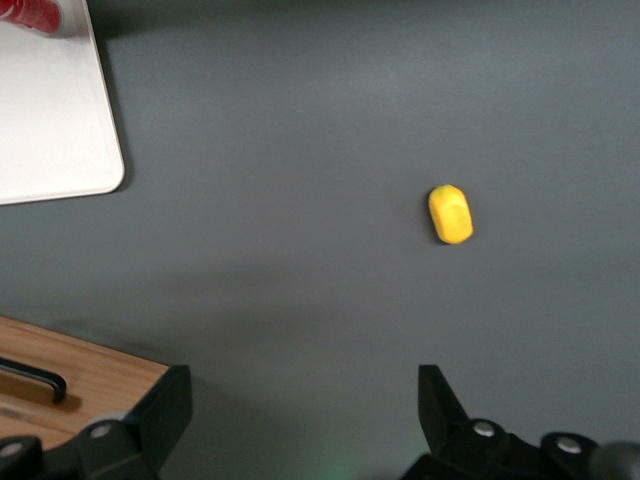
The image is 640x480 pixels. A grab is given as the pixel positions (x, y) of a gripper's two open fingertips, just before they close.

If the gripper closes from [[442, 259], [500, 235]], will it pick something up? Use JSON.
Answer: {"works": false, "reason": "misses"}

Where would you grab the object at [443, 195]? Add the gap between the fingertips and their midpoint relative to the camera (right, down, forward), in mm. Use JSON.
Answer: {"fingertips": [[424, 222], [469, 205]], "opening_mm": 65, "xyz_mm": [166, -37, 524]}

